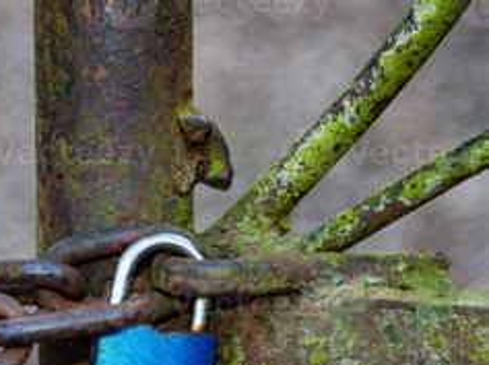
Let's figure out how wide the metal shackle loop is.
2.9 centimetres
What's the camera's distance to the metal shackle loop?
88.6 centimetres
